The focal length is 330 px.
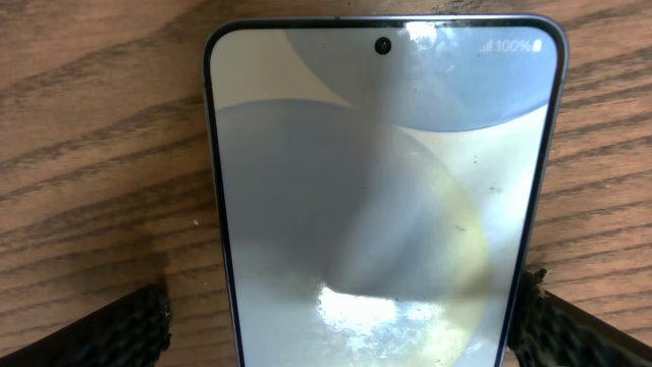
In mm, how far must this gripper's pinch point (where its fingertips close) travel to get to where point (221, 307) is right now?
31

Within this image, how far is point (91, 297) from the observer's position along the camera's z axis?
0.318 ft

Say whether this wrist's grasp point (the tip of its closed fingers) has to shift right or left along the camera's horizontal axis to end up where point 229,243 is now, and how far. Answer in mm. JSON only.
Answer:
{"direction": "left", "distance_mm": 23}

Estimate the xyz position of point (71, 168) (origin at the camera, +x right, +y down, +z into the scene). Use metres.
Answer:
(-0.065, -0.004, 0.084)

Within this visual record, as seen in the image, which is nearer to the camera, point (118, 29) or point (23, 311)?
point (118, 29)

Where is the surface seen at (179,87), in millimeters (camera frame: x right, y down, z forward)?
(-35, -23, 78)

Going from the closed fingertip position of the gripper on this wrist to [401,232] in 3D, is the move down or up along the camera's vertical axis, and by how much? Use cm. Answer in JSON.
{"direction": "up", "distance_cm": 2.2}

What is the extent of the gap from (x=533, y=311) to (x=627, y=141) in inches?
1.90

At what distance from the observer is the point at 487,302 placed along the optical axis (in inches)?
3.42

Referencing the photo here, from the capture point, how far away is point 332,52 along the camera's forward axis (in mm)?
67

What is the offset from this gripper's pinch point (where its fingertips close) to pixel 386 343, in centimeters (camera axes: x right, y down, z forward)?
(1.8, 1.1, -0.3)

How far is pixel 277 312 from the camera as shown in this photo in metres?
0.089

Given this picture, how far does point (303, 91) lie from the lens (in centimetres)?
7.0

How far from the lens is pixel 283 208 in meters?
0.078

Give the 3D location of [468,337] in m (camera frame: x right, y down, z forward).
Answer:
(0.039, 0.043, 0.091)

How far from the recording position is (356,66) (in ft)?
0.223

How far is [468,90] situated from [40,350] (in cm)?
9.4

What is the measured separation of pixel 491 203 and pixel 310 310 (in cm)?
5.3

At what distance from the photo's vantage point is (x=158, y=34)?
74 millimetres

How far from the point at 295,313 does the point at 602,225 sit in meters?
0.086

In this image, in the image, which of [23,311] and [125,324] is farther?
[23,311]

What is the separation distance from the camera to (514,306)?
0.290ft

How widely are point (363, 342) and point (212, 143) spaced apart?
0.066 metres

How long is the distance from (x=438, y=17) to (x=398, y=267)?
57 millimetres
